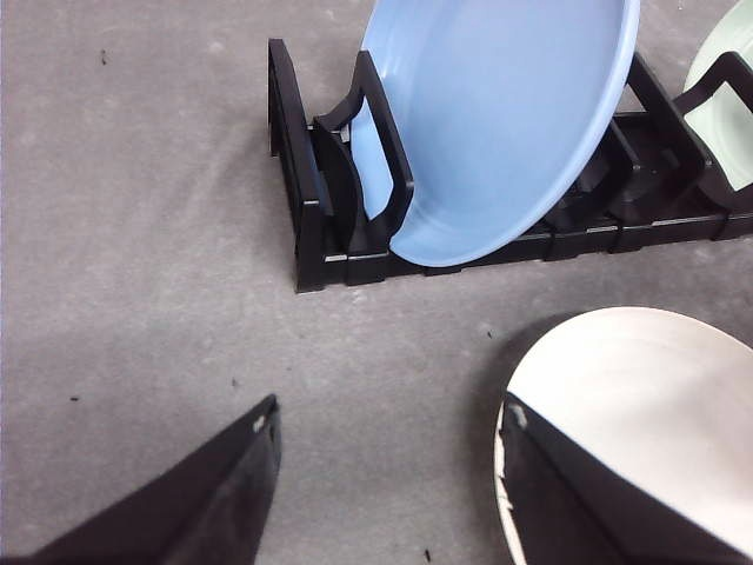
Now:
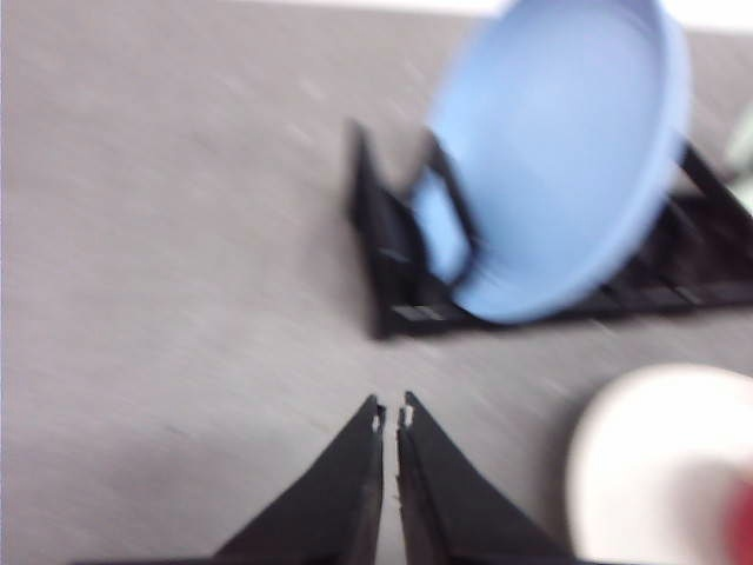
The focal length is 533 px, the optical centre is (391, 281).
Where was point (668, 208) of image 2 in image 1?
[614, 138]
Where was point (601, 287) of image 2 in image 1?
[539, 221]
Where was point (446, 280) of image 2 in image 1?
[378, 222]
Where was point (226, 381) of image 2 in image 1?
[134, 341]
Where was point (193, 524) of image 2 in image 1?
[102, 498]
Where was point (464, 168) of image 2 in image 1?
[397, 91]
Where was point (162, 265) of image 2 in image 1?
[54, 208]
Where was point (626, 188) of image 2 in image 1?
[565, 124]
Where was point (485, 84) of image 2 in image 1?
out of view
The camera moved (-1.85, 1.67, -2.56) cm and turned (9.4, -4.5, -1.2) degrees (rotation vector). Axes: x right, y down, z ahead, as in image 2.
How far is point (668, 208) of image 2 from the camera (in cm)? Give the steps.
Same point in image 1: (614, 138)
Lens distortion: small
With the camera's turn undone = (614, 138) rotated by (-9.4, 4.5, 1.2) degrees = (660, 230)
Shift in y = 230 − 208 = 22 px
Pixels from centre = 230 − 281 = -51 px
Depth = (focal length × move down − pixels from centre × move ahead) / shift = (533 × 1.67 − (-51) × (-2.56)) / 22 = (890.11 − 130.56) / 22 = 759.55 / 22 = 34.5 cm
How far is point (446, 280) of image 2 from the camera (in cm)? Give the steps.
Same point in image 1: (378, 222)
Lens distortion: small
With the camera's turn undone = (378, 222) rotated by (-9.4, 4.5, 1.2) degrees = (420, 310)
Shift in y = 310 − 280 = 30 px
Pixels from centre = 310 − 281 = 29 px
Depth = (focal length × move down − pixels from centre × move ahead) / shift = (533 × 1.67 − 29 × (-2.56)) / 30 = (890.11 − (-74.24)) / 30 = 964.35 / 30 = 32.1 cm
